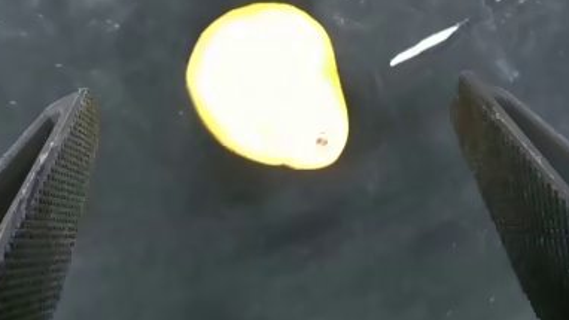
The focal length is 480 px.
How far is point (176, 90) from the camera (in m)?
0.24
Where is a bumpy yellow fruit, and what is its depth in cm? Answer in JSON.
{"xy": [262, 79], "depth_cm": 18.6}
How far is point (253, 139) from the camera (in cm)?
19.0
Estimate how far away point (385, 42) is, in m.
0.25
